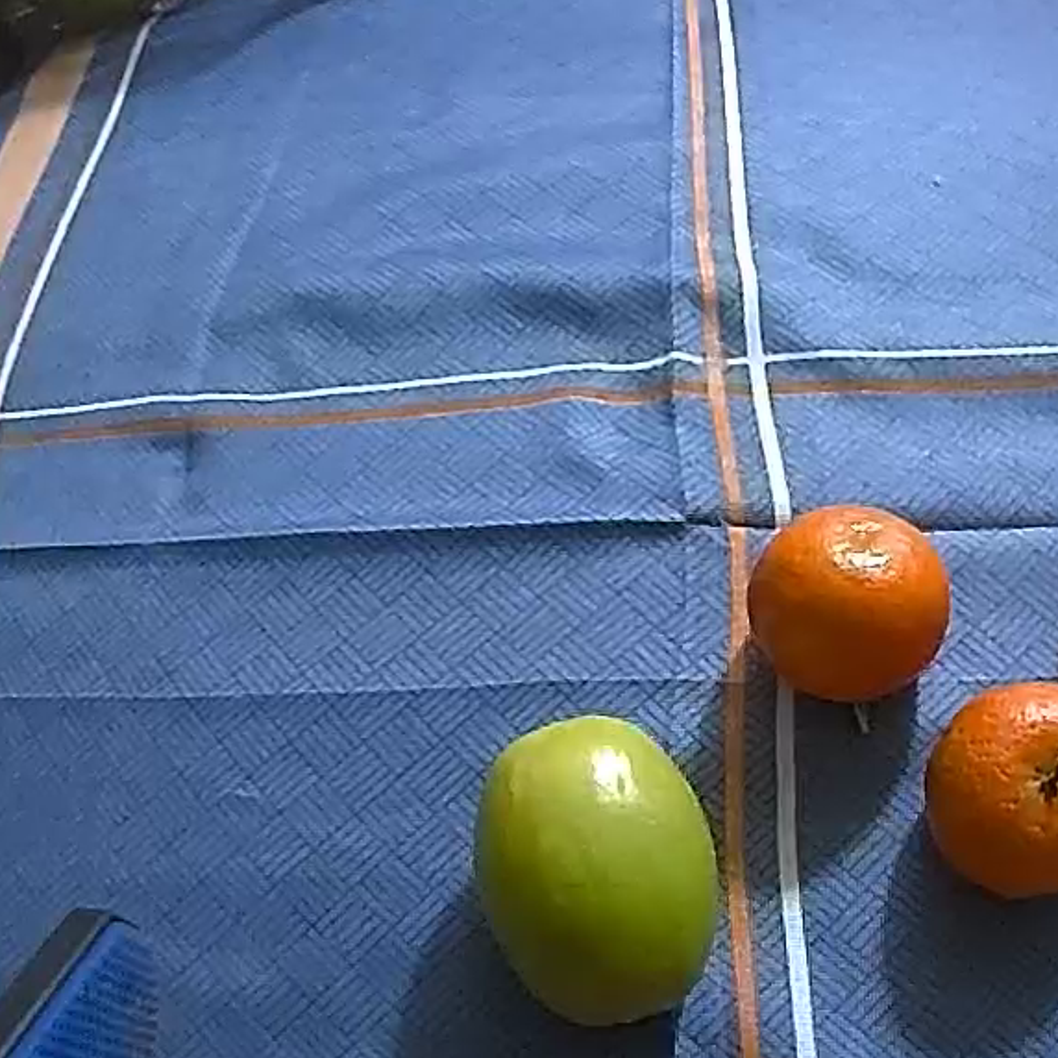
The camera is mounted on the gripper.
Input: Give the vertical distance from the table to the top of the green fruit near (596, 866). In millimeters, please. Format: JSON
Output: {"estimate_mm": 34}
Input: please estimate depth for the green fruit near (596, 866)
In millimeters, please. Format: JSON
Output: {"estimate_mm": 169}
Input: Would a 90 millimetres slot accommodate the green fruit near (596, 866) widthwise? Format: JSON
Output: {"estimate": true}
